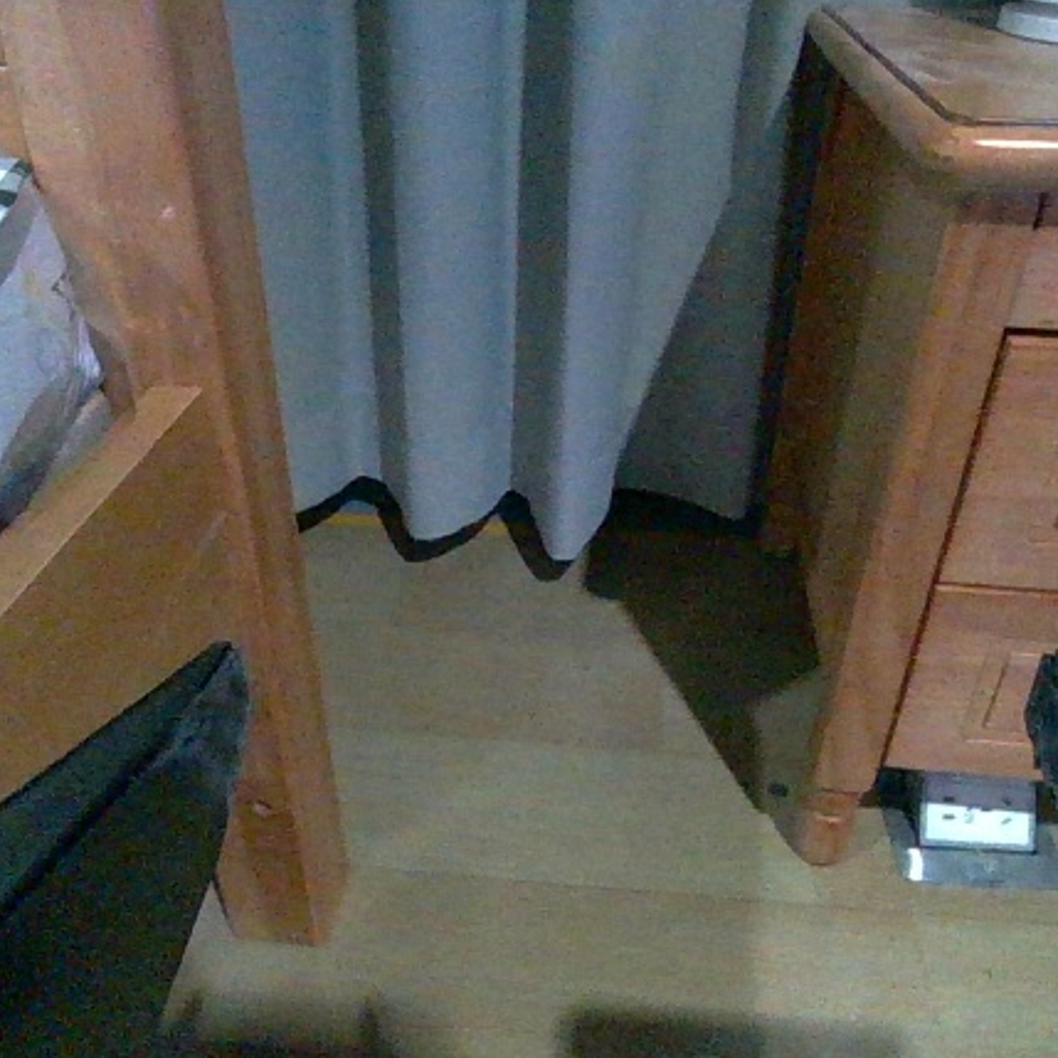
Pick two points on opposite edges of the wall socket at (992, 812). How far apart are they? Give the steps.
Actual size ≈ 8.2 cm
Endpoints: (916, 809), (1034, 815)
Size in the image = √((1034 - 916)² + (815 - 809)²) = 118 px
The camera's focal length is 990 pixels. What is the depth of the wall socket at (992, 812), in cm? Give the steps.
Distance from the camera = focal length × actual size / size in the image = 990 × 8.2 / 118 = 68.8 cm
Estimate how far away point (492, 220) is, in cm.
76.5
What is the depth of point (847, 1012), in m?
0.59
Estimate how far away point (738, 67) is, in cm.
75.1
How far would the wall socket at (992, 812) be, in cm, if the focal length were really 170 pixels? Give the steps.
Distance from the camera = focal length × actual size / size in the image = 170 × 8.2 / 118 = 11.8 cm
